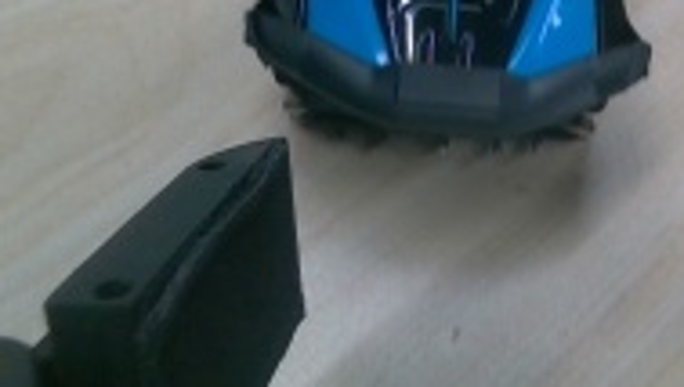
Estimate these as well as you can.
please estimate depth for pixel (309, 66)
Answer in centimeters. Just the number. 12.9
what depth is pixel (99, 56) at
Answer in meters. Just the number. 0.170
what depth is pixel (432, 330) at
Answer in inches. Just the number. 5.6
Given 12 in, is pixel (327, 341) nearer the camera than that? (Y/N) Y
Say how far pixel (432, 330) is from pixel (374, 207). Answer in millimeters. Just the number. 26
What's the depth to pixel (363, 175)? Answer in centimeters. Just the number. 15.7
